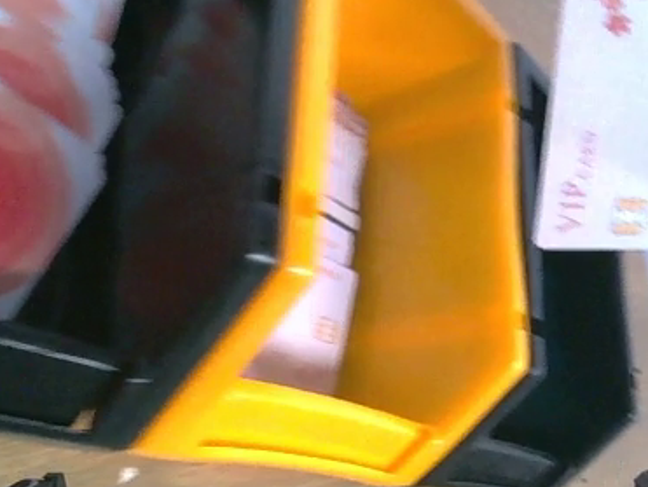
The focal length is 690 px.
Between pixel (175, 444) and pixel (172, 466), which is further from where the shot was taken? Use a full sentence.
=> Comparing pixel (175, 444) and pixel (172, 466), the more distant object is pixel (172, 466).
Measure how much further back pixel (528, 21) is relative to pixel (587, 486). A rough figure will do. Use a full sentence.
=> Compared with pixel (587, 486), pixel (528, 21) is farther from the lens by 90 mm.
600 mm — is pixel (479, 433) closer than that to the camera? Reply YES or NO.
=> YES
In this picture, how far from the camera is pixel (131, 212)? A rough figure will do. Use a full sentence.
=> The z-distance from the camera to pixel (131, 212) is 188 mm.
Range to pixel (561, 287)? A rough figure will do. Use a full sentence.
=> The depth of pixel (561, 287) is 355 mm.
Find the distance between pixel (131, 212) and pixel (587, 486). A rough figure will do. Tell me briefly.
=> Straight-line distance, pixel (131, 212) to pixel (587, 486): 388 mm.
